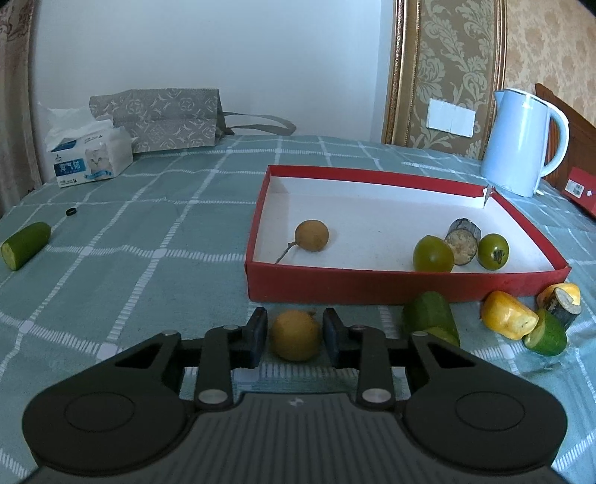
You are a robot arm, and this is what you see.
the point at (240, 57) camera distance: 0.635 m.
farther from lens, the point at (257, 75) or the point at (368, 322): The point at (257, 75).
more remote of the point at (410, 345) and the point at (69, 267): The point at (69, 267).
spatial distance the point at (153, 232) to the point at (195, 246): 0.056 m.
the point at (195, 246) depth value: 0.233 m.
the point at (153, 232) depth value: 0.249 m.
